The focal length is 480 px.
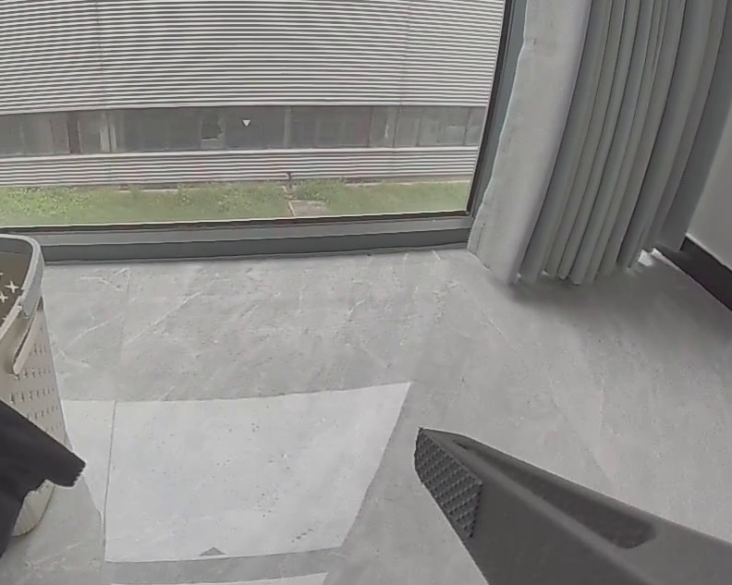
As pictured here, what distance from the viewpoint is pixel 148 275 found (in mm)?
1056

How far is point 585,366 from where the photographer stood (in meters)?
1.082

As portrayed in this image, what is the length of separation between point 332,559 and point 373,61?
1.027 m

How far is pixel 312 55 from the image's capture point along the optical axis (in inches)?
41.14

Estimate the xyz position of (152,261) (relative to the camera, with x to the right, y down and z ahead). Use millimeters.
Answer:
(-512, -67, 1104)

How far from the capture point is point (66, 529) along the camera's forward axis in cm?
56.0

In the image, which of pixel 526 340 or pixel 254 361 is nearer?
pixel 254 361

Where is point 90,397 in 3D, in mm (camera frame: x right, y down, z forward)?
(-457, 202, 745)

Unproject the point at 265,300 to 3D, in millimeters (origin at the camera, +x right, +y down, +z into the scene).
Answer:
(-218, 21, 1072)

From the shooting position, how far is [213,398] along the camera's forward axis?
2.699 ft

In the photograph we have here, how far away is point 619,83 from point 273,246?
896mm

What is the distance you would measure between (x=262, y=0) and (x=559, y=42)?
64.0 centimetres

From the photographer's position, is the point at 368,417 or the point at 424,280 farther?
the point at 424,280

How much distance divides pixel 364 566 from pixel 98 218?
0.974 meters

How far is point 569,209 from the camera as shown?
117.2 centimetres

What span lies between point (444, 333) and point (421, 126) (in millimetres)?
545

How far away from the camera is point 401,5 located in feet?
3.459

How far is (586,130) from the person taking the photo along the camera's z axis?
1.056 metres

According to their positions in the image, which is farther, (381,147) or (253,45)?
(381,147)

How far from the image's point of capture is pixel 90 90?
88.4 centimetres

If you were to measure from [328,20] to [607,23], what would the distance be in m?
0.609
